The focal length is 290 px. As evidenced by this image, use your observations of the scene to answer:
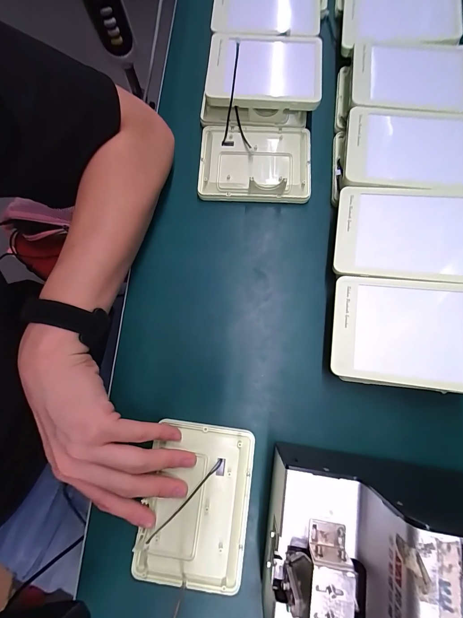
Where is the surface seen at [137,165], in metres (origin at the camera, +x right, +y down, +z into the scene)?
(-0.093, -0.142, 0.283)

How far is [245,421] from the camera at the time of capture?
295 mm

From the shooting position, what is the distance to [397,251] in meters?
0.337

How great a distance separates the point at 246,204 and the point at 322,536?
1.064 ft

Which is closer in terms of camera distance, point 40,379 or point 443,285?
point 40,379

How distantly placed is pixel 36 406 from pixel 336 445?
276mm

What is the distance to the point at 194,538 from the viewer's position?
0.854 ft

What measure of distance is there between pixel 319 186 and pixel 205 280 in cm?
19.1

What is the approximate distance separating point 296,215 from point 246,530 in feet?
1.110

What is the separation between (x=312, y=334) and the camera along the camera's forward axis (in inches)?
12.07

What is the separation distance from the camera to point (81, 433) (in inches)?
8.77

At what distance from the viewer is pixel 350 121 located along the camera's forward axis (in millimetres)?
327

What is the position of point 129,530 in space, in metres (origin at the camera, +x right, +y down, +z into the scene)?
(-0.103, 0.224, 0.291)

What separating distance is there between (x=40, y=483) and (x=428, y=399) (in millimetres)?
513

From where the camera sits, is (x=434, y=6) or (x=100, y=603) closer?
(x=100, y=603)

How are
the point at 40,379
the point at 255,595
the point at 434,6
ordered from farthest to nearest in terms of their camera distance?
the point at 434,6 > the point at 255,595 > the point at 40,379

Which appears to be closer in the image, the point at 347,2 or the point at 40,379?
the point at 40,379

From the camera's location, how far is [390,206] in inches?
12.24

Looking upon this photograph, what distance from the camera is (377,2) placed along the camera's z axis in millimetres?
553

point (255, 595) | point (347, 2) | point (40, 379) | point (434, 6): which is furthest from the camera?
point (434, 6)

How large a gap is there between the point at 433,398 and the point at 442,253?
158mm

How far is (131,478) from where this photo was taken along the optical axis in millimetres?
244

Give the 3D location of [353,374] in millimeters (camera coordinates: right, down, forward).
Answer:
(115, 62, 269)
